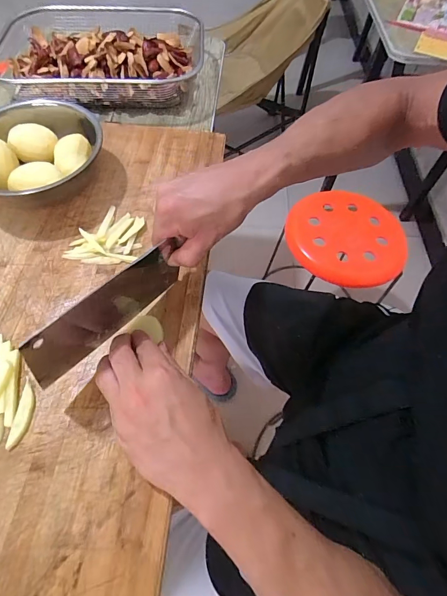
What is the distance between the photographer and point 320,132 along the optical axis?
0.368 metres

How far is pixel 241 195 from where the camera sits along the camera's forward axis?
13.21 inches

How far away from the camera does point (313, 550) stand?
1.019 ft

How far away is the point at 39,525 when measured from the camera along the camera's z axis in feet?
1.043

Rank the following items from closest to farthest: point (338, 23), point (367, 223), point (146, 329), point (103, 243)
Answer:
1. point (146, 329)
2. point (103, 243)
3. point (367, 223)
4. point (338, 23)

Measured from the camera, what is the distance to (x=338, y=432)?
497 mm

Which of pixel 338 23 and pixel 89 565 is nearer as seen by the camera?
pixel 89 565

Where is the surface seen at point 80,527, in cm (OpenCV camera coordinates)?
(-12.1, 18.9, 32.0)

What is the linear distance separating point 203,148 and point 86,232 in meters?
0.231

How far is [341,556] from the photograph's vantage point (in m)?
0.320

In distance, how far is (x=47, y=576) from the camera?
30.5 centimetres

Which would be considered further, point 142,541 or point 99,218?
point 99,218

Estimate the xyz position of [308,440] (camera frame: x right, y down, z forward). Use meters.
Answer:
(0.114, 0.191, 0.534)

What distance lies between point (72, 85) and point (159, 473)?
0.585 m

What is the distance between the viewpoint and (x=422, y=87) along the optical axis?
36.5 centimetres

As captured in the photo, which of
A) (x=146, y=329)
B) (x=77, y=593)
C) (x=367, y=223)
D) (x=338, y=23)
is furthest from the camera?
(x=338, y=23)

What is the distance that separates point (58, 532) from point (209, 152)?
492 millimetres

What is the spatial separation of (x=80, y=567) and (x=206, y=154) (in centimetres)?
50.4

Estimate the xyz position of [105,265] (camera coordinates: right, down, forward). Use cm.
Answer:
(-14.5, -4.2, 43.7)

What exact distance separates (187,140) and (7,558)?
0.530 meters

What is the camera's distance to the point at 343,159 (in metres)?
0.394

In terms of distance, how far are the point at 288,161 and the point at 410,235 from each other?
4.224ft

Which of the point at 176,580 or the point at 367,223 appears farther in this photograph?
the point at 367,223
